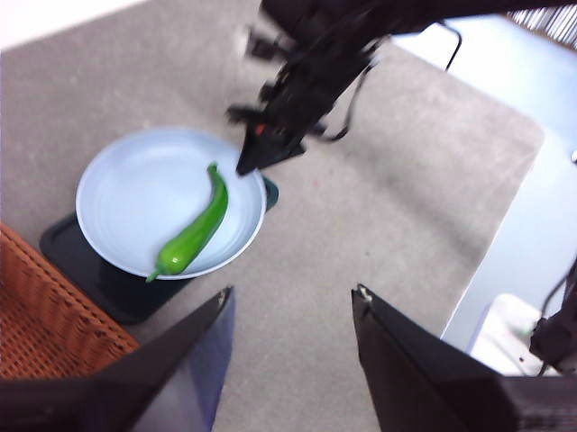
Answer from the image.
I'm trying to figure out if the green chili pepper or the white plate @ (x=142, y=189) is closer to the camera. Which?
green chili pepper
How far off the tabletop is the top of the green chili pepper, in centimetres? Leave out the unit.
6.0
